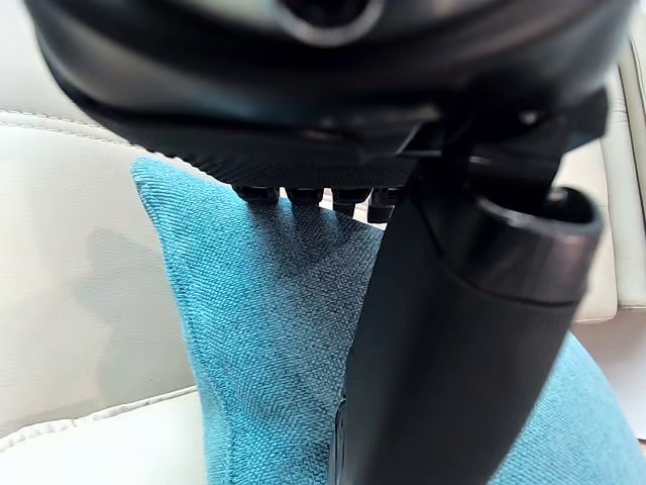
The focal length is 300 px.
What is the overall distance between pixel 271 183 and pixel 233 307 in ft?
0.187

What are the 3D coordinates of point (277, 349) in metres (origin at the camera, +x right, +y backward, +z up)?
(-0.022, -0.114, -0.034)

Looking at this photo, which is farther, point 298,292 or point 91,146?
point 91,146

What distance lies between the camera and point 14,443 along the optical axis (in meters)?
0.148

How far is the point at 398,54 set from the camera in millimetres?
40

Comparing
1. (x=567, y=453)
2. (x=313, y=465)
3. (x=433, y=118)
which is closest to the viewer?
(x=433, y=118)

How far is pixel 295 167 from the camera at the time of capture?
6.8cm

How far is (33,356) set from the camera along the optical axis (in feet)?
0.532

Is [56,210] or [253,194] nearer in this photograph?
[253,194]

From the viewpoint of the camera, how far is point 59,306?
0.564 feet

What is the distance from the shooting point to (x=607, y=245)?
54.1 centimetres

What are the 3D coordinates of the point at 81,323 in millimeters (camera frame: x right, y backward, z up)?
(-151, -177, -39)

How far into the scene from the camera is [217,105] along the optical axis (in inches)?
1.80

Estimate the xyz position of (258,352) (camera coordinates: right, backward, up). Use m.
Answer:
(-0.029, -0.113, -0.035)

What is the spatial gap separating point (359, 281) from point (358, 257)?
1.0cm

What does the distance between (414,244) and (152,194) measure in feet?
0.354

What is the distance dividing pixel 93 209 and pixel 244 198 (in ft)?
0.434

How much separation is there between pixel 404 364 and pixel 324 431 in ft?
0.224

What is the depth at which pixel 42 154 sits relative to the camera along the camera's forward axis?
0.176m

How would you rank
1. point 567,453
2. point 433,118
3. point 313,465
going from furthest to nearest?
1. point 567,453
2. point 313,465
3. point 433,118

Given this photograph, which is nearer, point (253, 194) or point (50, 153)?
point (253, 194)

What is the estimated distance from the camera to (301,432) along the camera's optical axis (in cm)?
10.7

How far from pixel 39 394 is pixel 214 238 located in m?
0.147
